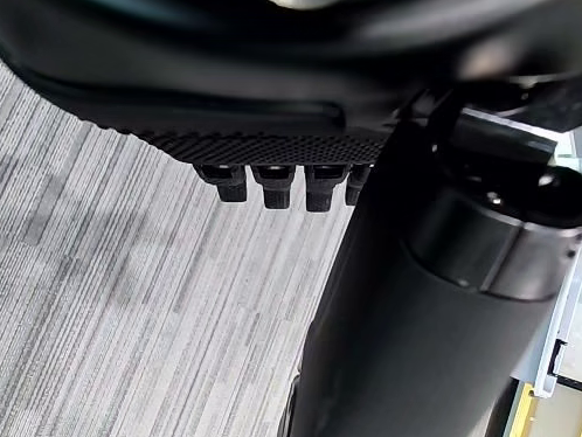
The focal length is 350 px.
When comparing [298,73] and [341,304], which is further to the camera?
[341,304]

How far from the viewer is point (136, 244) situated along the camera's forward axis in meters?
0.64

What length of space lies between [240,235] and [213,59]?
748 mm

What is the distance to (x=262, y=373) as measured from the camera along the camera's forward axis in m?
0.90

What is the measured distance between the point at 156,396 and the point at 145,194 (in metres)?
0.40

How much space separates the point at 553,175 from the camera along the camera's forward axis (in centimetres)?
6.2

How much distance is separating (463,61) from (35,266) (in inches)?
25.63

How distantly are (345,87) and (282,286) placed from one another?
87.1 cm

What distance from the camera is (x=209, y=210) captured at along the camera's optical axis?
730mm

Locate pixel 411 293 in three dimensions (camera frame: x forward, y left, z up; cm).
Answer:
(6.5, -2.3, -1.4)

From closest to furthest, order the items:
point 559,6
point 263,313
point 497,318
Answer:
point 559,6
point 497,318
point 263,313

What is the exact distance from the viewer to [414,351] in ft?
0.23

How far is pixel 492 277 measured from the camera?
0.194 ft

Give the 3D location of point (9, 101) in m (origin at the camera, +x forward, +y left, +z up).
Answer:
(0.506, 0.386, 0.161)

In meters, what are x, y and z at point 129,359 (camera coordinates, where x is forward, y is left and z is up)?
(0.657, 0.300, -0.263)

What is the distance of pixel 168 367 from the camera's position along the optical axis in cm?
71.4

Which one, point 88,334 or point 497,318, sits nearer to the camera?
point 497,318

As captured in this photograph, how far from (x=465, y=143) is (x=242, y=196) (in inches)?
5.01

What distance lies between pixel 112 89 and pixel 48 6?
0.045 feet

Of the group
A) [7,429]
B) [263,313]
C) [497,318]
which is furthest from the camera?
[263,313]

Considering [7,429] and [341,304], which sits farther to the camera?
[7,429]

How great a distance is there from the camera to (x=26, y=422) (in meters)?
0.56

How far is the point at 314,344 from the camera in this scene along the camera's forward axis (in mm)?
88
